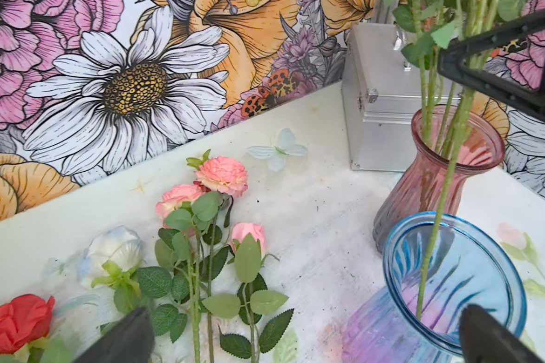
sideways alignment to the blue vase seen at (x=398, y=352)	right by 7.6cm
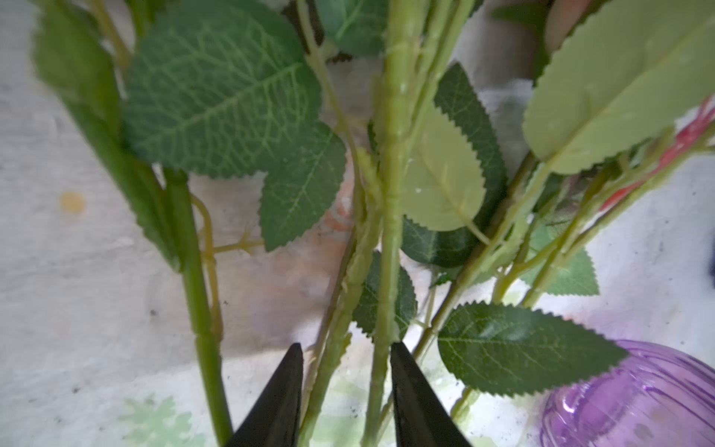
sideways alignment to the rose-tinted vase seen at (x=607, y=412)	right by 13.3cm
